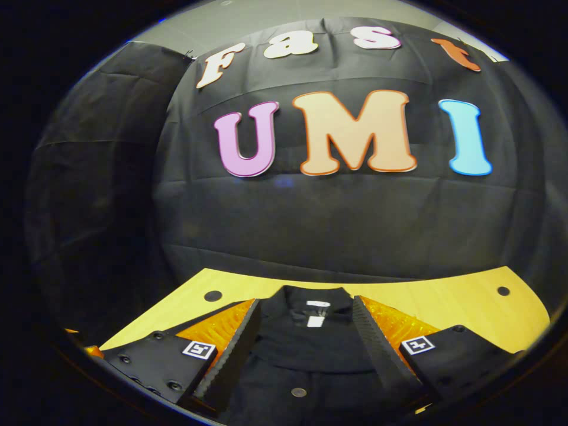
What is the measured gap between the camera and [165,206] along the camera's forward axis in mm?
848

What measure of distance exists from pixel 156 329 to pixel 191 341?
1.261ft

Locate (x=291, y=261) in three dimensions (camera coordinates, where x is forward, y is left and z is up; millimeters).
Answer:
(685, -26, -198)

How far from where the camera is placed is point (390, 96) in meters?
0.441

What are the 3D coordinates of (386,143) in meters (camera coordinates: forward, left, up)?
(0.488, -0.295, 0.243)

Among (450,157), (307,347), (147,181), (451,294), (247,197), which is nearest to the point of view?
(307,347)

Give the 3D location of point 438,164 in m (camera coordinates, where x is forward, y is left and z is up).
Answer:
(0.431, -0.451, 0.181)

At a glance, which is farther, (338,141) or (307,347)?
(338,141)

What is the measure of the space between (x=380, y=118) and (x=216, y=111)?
2.013ft

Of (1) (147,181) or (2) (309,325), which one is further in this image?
(1) (147,181)

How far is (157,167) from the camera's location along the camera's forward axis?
838 mm

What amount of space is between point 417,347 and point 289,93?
0.744m

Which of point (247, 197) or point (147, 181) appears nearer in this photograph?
point (247, 197)

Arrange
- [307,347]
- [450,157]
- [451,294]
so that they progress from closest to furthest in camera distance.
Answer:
[307,347]
[451,294]
[450,157]

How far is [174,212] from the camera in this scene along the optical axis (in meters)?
0.834

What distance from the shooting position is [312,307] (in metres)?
0.384

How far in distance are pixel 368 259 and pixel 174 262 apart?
97.4 cm

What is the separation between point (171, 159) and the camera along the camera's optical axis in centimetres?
78.8

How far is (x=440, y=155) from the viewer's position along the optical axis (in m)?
0.422

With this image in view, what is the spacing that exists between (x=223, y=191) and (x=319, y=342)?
64.4 cm

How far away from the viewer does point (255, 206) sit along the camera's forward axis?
0.690 m

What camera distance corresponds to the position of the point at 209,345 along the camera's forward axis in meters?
0.066

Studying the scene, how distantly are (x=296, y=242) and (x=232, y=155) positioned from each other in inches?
16.91
